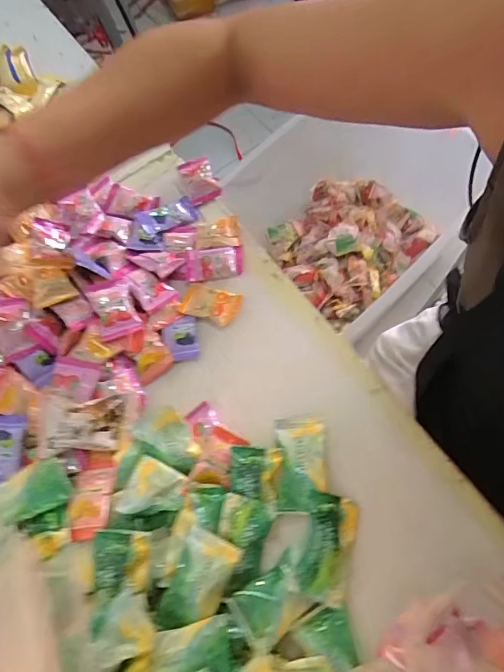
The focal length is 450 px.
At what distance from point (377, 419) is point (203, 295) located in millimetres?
190

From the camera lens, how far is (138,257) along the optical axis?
1.409 feet

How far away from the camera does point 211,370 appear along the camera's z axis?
0.40 meters

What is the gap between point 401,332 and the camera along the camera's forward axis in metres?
0.61

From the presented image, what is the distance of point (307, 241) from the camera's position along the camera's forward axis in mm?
1155

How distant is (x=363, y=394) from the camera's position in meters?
0.38

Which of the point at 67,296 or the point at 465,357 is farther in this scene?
the point at 465,357

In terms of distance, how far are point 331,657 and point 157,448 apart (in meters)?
0.18

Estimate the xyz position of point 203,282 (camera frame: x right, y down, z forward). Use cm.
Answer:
(-4.5, -5.4, 43.2)

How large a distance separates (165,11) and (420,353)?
201.3cm

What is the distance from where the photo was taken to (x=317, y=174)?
1223 mm

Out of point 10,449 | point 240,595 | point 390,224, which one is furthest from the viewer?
point 390,224

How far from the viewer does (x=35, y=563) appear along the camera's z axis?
343mm

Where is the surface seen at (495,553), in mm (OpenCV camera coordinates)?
(179, 158, 331)

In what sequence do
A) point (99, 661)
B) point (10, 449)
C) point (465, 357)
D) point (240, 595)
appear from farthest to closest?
1. point (465, 357)
2. point (10, 449)
3. point (240, 595)
4. point (99, 661)

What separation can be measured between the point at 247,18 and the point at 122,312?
252 millimetres

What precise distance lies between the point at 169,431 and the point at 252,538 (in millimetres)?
100

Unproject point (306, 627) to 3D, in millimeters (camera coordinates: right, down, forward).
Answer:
(39, 197, 323)

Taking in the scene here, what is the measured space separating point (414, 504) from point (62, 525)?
265 millimetres

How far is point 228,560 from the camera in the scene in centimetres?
32.8

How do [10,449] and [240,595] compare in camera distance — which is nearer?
[240,595]

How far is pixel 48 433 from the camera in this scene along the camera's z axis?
36.2 centimetres
